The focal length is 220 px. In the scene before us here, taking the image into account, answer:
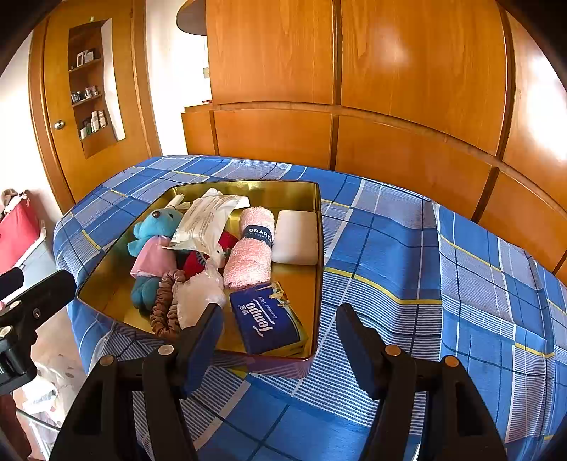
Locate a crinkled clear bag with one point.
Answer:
(198,294)

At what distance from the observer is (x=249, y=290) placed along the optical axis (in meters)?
0.20

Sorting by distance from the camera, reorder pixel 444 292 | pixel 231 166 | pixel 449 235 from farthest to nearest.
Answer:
pixel 231 166 → pixel 449 235 → pixel 444 292

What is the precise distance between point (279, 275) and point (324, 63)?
432 mm

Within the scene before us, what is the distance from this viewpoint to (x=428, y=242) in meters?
0.28

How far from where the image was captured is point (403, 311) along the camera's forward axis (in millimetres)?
210

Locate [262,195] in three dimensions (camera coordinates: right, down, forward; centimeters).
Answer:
(-2.8, -8.6, 35.0)

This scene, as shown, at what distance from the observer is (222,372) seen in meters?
0.17

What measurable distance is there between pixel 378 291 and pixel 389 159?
31.6cm

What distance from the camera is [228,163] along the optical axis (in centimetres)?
53.5

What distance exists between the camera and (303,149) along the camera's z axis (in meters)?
0.49

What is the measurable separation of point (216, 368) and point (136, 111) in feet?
6.23

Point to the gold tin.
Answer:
[317,227]

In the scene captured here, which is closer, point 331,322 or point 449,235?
point 331,322

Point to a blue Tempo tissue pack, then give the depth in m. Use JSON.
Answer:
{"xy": [266, 317], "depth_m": 0.180}

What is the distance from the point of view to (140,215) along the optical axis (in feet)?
0.95

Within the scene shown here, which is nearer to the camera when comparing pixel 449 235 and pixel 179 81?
pixel 449 235

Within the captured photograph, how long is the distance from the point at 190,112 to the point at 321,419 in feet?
2.80

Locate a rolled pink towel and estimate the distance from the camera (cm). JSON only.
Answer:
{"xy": [252, 248], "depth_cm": 22.6}

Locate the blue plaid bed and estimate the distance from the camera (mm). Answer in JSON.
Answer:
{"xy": [408, 255], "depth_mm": 273}

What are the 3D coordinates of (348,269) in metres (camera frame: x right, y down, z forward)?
(0.083, 0.025, 0.252)

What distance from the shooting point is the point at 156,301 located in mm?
206
